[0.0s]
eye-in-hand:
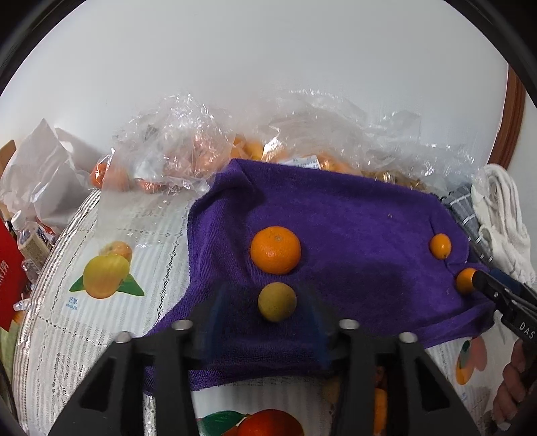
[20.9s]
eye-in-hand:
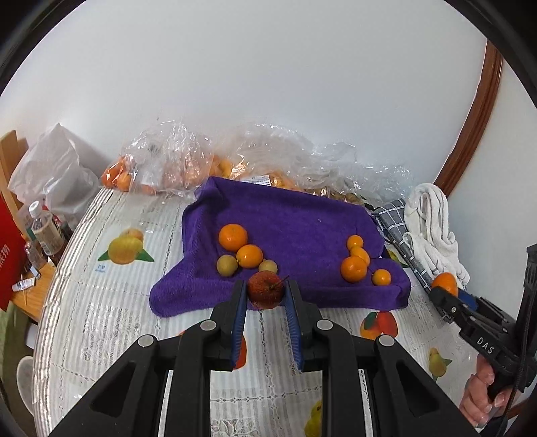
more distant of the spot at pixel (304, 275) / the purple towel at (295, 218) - the purple towel at (295, 218)
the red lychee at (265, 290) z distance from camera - 114 millimetres
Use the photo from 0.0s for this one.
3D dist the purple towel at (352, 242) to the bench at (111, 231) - 262 millimetres
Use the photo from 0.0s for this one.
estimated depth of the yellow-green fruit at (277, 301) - 125 millimetres
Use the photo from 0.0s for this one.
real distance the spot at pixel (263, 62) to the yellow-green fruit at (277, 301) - 322 millimetres
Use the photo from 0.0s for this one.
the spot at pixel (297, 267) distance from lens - 174 millimetres
